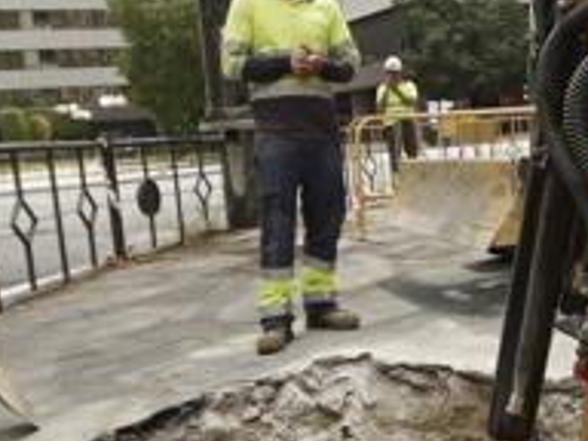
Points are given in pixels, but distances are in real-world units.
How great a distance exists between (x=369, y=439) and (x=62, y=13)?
225ft

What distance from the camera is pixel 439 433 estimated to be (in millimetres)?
3481

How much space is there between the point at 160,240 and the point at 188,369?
5.78m

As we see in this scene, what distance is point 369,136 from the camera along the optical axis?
1011cm

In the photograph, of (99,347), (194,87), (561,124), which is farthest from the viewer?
(194,87)

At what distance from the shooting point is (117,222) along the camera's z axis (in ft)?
29.1

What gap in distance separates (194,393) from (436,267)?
3.11m

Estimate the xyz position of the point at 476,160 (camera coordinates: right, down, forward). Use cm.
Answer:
(121, -39, 608)

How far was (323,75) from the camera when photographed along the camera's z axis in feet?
15.9

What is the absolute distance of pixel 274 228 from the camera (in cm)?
485

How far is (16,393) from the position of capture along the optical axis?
4.12 m

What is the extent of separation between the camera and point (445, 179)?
6.34 meters

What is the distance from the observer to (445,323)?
4.75 metres

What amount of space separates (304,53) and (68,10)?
66.9 m

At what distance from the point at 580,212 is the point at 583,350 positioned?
247mm

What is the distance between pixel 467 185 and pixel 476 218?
0.30 m

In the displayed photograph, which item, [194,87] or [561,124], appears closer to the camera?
[561,124]

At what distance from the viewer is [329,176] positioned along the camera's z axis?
16.4 ft

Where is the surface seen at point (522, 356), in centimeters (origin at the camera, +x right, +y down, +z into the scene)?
(45, 27, 178)

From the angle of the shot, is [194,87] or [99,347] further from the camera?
[194,87]

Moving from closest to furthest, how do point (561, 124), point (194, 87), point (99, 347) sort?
point (561, 124)
point (99, 347)
point (194, 87)

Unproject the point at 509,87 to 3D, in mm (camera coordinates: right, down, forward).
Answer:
(9351, -5704, 39513)
